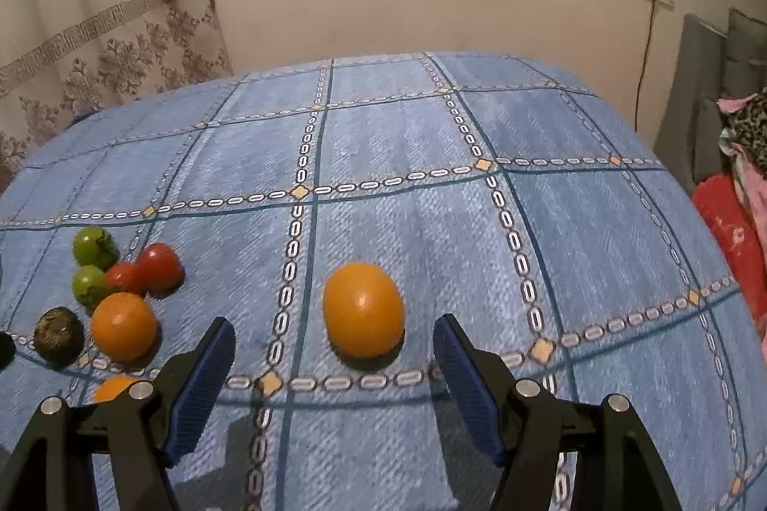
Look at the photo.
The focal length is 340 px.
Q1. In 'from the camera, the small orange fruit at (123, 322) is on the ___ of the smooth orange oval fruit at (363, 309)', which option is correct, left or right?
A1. left

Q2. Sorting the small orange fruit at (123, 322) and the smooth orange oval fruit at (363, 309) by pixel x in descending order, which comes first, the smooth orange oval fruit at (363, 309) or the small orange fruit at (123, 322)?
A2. the smooth orange oval fruit

